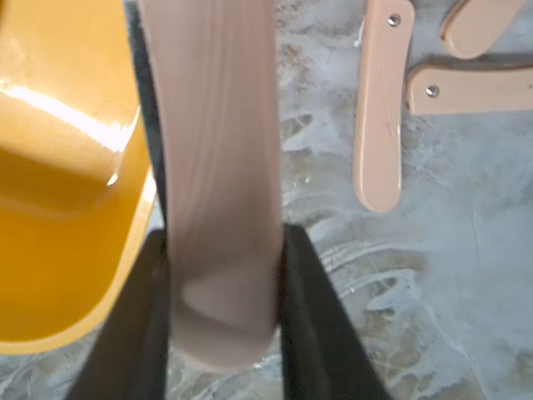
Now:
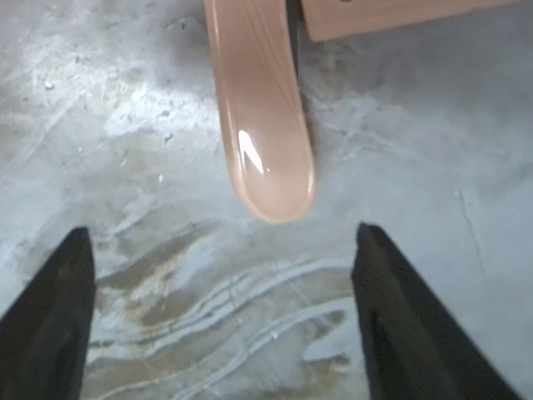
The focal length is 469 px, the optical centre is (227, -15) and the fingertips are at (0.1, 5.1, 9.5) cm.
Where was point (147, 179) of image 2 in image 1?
[300, 179]
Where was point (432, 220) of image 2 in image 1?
[454, 226]
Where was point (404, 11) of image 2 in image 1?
[460, 107]
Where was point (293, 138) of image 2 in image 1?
[393, 166]
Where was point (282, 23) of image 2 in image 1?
[399, 103]
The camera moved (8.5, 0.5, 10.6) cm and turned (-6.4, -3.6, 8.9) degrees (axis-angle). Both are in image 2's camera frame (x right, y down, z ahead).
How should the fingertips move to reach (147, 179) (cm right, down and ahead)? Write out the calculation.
In image 1: (300, 179)
Lens distortion: small
Without the rotation = (300, 179) rotated by (6.4, 3.6, -8.9) degrees = (352, 107)
Disparity in x = 352 - 147 = 205 px
Pixels from centre = 352 - 227 = 125 px
Depth = (focal length · move right - pixels from centre · move ahead) / disparity = (469 · 8.5 - 125 · 10.6) / 205 = (3986.5 - 1325) / 205 = 2661.5 / 205 = 13.0 cm
Right of the camera ≈ -2.2 cm
Down from the camera ≈ 5.0 cm
From the fingertips = (right, down, depth) - fingertips = (-2.2, 5.0, 13.0) - (0.1, 5.1, 9.5) = (-2.3, -0.1, 3.5) cm
Between the fingers? no
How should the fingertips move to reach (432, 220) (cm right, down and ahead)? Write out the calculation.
In image 1: (454, 226)
Lens distortion: small, but non-square pixels can throw off triangulation
Depth ≈ 13.3 cm
Right of the camera ≈ 5.8 cm
Down from the camera ≈ 6.2 cm
From the fingertips = (right, down, depth) - fingertips = (5.8, 6.2, 13.3) - (0.1, 5.1, 9.5) = (5.7, 1.1, 3.8) cm
Between the fingers? no
